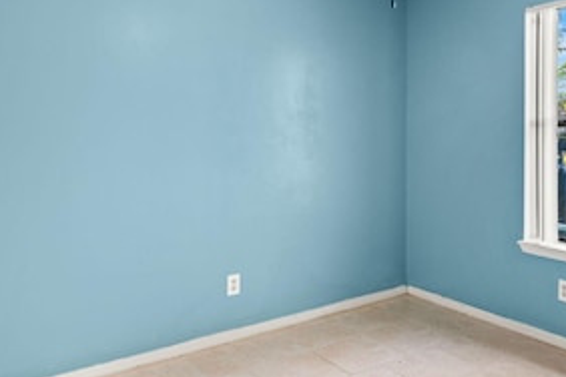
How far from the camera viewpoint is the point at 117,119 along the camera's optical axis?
3123 millimetres

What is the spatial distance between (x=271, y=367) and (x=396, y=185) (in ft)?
5.59

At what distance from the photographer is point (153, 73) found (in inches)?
126

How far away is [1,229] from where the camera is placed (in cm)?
291

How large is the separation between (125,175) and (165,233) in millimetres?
402

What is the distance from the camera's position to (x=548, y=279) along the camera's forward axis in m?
3.17

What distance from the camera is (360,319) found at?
3813mm

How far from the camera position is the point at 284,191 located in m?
3.71

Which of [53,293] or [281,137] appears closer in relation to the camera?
[53,293]

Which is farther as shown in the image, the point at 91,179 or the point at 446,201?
the point at 446,201

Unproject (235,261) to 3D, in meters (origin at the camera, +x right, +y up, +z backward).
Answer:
(-0.26, -0.43, -3.57)

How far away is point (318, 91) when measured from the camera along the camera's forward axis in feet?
12.4

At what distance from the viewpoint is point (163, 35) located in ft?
10.5

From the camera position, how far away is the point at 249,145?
3.56 meters

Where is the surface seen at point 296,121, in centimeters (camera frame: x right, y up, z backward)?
(11, 46, -372)

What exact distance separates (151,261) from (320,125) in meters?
1.39

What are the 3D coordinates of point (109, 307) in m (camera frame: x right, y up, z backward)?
(-0.88, -0.61, -3.21)

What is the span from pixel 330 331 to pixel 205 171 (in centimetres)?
129

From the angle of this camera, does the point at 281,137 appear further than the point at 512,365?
Yes

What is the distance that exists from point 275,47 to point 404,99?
1174 millimetres

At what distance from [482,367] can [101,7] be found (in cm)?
280
